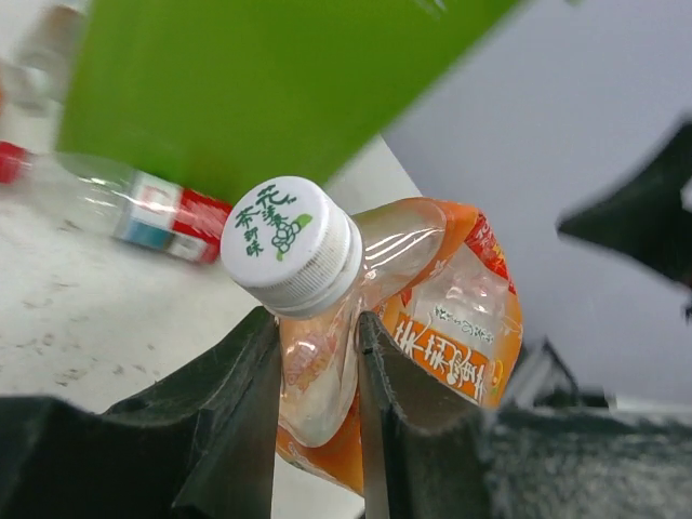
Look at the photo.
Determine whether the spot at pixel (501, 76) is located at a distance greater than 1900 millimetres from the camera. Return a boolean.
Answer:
false
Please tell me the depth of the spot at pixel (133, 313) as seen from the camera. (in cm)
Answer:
39.4 centimetres
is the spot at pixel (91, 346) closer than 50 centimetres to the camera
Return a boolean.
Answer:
true
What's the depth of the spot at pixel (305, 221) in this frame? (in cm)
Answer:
10.2 centimetres
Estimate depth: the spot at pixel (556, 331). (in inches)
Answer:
31.8 inches
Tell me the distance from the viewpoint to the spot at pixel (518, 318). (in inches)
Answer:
9.4 inches
